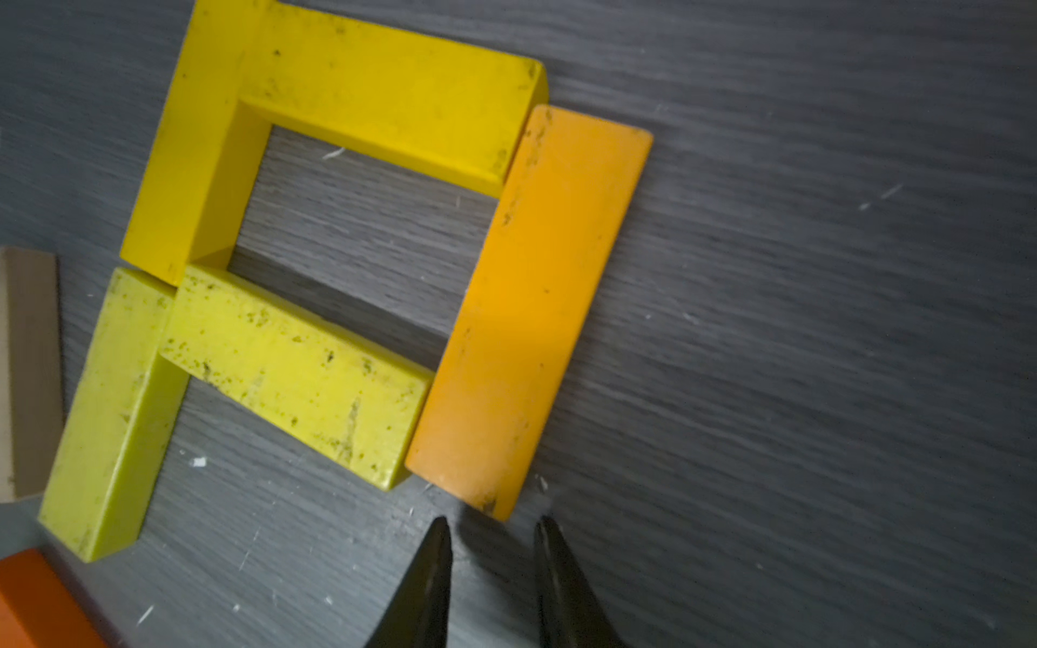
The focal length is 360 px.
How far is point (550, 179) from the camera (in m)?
0.087
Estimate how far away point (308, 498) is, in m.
0.116
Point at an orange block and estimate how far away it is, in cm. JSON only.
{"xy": [578, 165], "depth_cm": 8.5}
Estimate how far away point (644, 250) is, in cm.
9.4
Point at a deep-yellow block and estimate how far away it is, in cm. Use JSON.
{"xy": [332, 387], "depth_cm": 9.8}
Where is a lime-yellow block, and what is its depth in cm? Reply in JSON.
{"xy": [426, 102], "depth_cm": 9.6}
